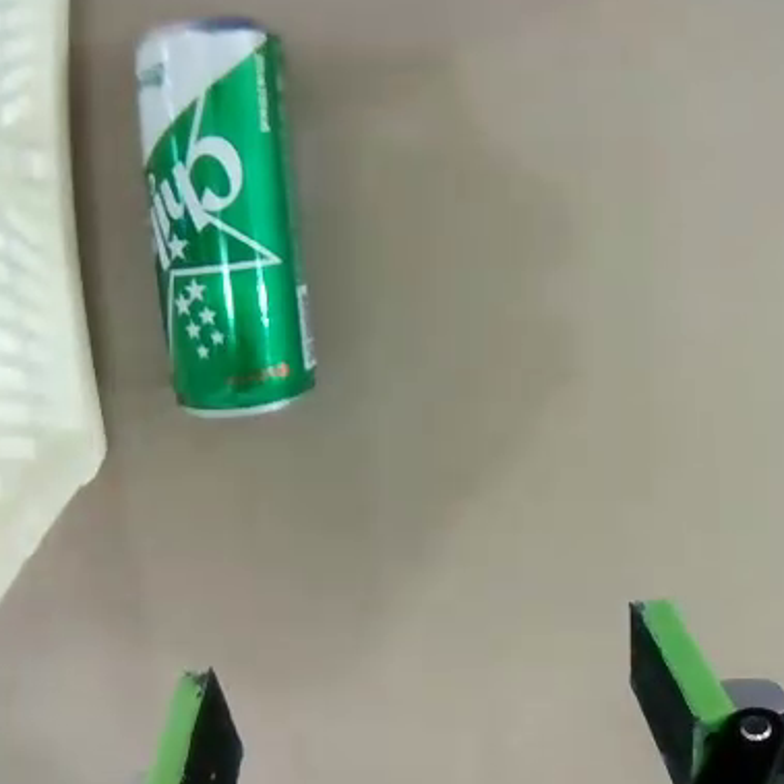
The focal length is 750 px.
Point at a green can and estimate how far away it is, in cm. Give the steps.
Location: (224, 218)
Edge pixels: (152, 224), (294, 209)
Apparent size = sqrt((294 - 152)^2 + (224 - 209)^2) = 143 px
True size ≈ 4.8 cm
Distance from the camera = focal length * true size / apparent size = 750 * 4.8 / 143 = 25.2 cm
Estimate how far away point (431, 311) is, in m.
0.298
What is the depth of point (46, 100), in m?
0.239
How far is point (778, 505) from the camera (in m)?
0.344
